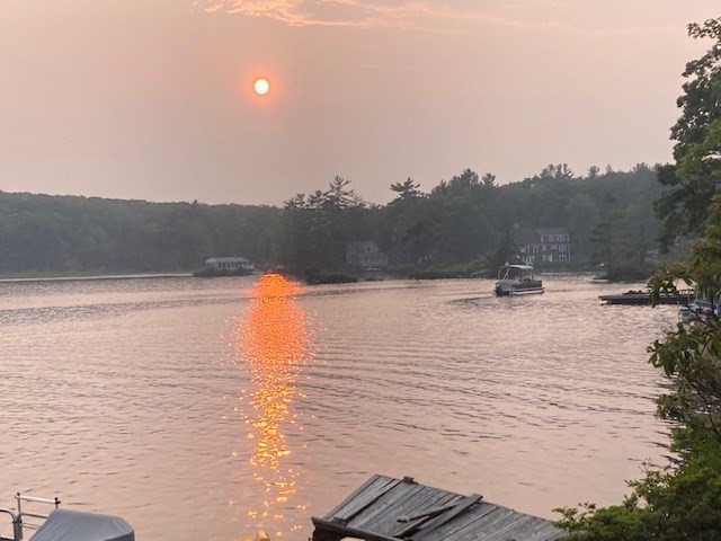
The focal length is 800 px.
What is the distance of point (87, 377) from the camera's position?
56344 mm

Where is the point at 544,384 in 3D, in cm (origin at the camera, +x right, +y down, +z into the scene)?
(1065, 661, 4609)

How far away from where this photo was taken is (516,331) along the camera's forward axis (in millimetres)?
77125

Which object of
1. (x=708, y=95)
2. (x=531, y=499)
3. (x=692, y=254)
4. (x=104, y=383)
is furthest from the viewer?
(x=708, y=95)

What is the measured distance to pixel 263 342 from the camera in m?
75.7

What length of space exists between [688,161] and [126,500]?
28784 mm

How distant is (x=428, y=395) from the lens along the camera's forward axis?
43844 millimetres

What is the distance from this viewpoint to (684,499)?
1265cm

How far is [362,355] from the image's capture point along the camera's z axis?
6156 cm

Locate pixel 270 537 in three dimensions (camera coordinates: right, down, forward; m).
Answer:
(-2.55, 7.60, 22.73)

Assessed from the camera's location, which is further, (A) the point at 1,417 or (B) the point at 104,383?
(B) the point at 104,383

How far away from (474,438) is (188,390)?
21508 millimetres

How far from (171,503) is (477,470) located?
1070 cm

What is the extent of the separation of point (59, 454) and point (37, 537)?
1893 cm

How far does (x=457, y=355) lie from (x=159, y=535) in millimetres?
39640

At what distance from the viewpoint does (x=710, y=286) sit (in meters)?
13.6

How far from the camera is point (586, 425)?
114 feet

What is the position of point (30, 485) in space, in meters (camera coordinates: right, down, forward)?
(-11.87, 7.73, 28.72)

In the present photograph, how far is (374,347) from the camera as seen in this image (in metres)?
66.1

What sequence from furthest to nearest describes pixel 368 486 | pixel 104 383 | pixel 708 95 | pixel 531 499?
pixel 708 95 > pixel 104 383 > pixel 531 499 > pixel 368 486

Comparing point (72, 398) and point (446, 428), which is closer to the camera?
point (446, 428)

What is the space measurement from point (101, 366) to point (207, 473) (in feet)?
115

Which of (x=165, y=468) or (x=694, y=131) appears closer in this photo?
(x=165, y=468)
